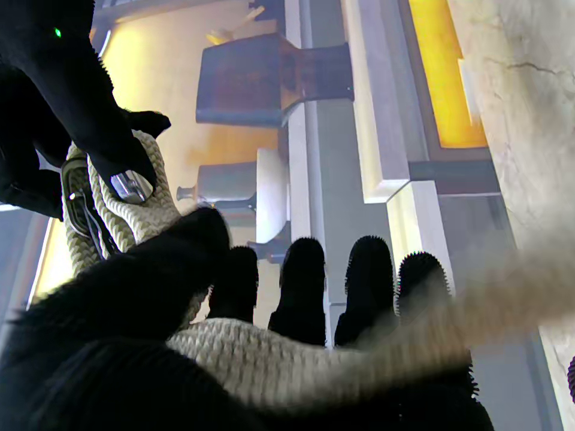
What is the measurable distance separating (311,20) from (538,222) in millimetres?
478

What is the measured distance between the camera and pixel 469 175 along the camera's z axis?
1.504ft

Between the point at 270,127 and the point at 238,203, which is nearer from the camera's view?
the point at 238,203

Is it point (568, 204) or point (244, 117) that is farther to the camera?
point (244, 117)

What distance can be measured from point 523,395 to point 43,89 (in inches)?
19.13

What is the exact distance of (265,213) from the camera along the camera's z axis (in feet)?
1.49

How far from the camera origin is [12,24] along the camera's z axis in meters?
0.11

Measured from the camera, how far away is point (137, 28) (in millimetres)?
635

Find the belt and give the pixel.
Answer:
(245,360)

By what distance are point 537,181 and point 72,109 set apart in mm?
425

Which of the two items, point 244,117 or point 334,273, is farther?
point 244,117

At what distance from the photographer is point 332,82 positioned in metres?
0.53

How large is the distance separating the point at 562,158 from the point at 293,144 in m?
0.31

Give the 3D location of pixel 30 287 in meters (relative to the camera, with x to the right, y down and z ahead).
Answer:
(-0.357, 0.099, 0.445)

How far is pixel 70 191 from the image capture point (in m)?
0.15

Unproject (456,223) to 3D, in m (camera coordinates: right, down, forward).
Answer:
(0.223, 0.011, 0.433)

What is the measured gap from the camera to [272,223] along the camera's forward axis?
1.473 ft

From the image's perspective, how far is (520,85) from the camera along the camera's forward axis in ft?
1.23
